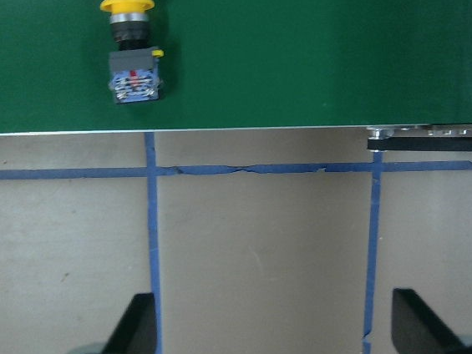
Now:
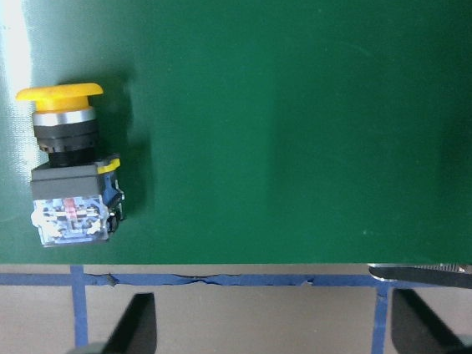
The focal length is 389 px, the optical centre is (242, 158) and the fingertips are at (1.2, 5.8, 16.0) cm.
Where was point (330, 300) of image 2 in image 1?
[338, 183]
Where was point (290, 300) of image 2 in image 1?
[309, 183]
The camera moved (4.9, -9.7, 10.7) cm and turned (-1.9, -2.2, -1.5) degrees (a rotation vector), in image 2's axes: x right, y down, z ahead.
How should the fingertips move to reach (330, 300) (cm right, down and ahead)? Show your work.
Match in image 1: (338, 183)
Lens distortion: small
With the camera's turn undone = (338, 183) rotated by (1.9, 2.2, 1.5) degrees = (353, 173)
Shift in y = 173 − 300 = -127 px
Pixels from centre = 173 − 158 = 15 px
Depth = (focal length × move down − pixels from centre × move ahead) / shift = (389 × (-9.7) − 15 × 10.7) / (-127) = (-3773.3 − 160.5) / (-127) = -3933.8 / (-127) = 31.0 cm
Right of the camera = (x − centre x) × depth / focal length = (330 − 242) × 31.0 / 389 = 7.0 cm
Down from the camera = (y − centre y) × depth / focal length = (300 − 158) × 31.0 / 389 = 11.3 cm
Offset = (right, down, depth) − fingertips = (7.0, 11.3, 31.0) − (1.2, 5.8, 16.0) = (5.8, 5.5, 15.0) cm
Between the fingers? no
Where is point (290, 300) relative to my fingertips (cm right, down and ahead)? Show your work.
Match in image 1: (309, 183)
Lens distortion: small
With the camera's turn undone = (309, 183) rotated by (1.9, 2.2, 1.5) degrees = (324, 172)
Shift in y = 172 − 300 = -128 px
Pixels from centre = 172 − 158 = 14 px
Depth = (focal length × move down − pixels from centre × move ahead) / shift = (389 × (-9.7) − 14 × 10.7) / (-128) = (-3773.3 − 149.8) / (-128) = -3923.1 / (-128) = 30.6 cm
Right of the camera = (x − centre x) × depth / focal length = (290 − 242) × 30.6 / 389 = 3.8 cm
Down from the camera = (y − centre y) × depth / focal length = (300 − 158) × 30.6 / 389 = 11.2 cm
Offset = (right, down, depth) − fingertips = (3.8, 11.2, 30.6) − (1.2, 5.8, 16.0) = (2.6, 5.4, 14.6) cm
Between the fingers? no
